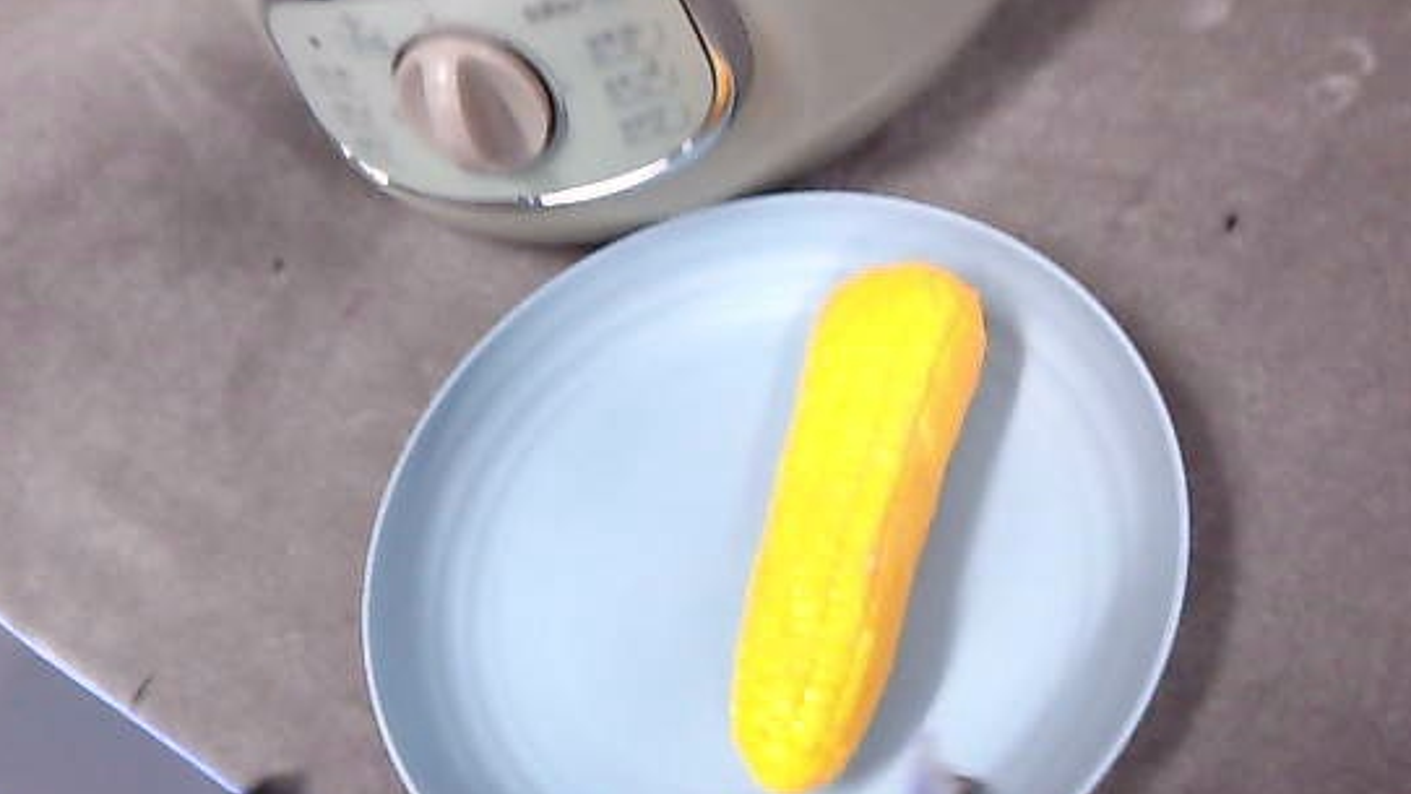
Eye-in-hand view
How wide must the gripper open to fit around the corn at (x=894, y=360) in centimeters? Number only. 3.5
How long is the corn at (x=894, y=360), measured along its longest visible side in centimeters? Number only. 12.9
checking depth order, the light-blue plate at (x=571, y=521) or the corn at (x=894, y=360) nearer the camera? corn
